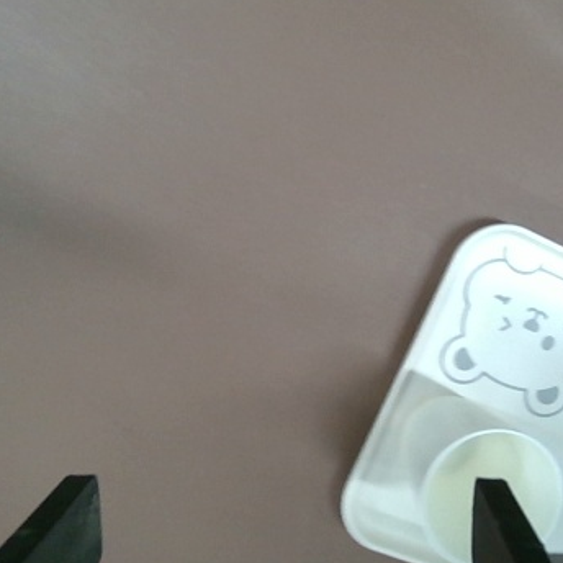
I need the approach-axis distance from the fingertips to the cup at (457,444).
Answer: around 14.5 cm
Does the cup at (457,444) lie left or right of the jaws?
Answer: right
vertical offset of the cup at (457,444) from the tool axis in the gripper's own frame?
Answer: 3.5 cm down
